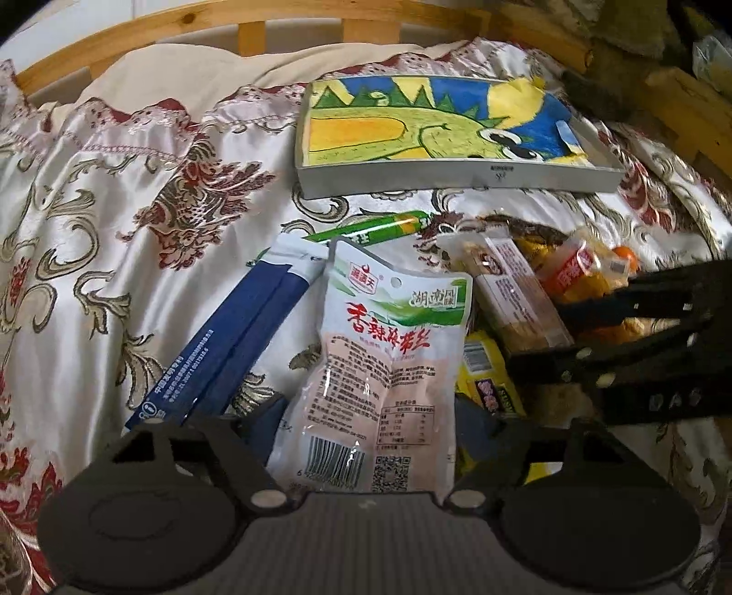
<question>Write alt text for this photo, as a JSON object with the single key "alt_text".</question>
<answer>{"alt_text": "A black gripper around a pale packet with Chinese writing, among other packaged items and a painted box on a patterned satin cloth."}</answer>
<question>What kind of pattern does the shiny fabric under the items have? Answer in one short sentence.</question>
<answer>It has dark red flowers and curling, leafy scrolls on a pale background.</answer>
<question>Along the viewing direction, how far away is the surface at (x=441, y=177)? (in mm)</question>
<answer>~281 mm</answer>
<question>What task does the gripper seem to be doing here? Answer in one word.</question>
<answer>Grasping</answer>
